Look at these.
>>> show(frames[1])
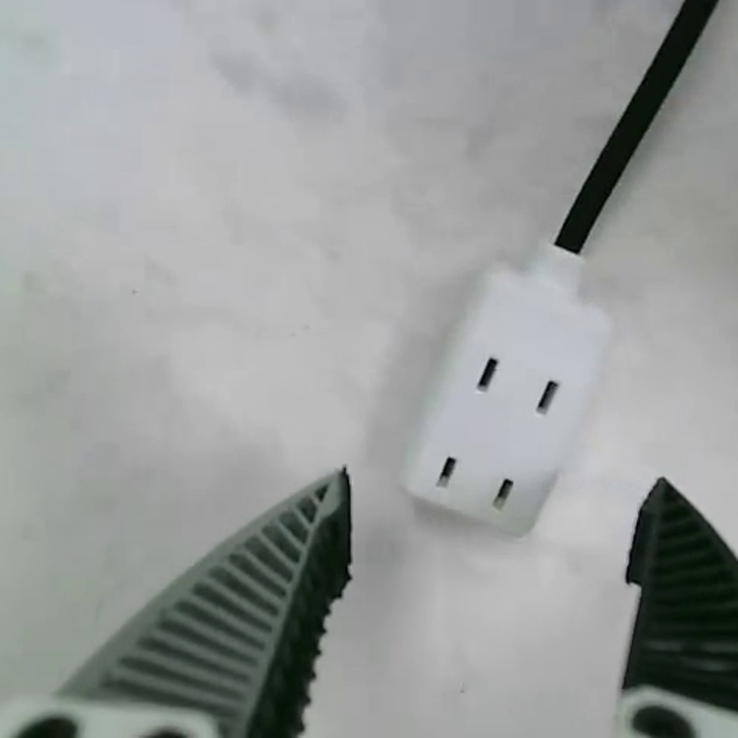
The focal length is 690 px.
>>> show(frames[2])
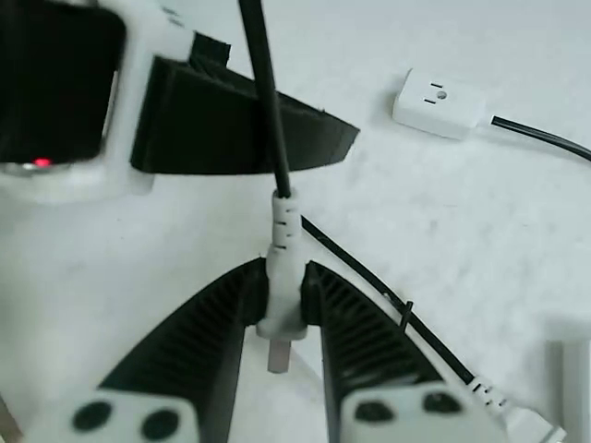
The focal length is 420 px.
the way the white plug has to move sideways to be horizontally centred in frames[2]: left.
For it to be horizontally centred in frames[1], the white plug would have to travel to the left.
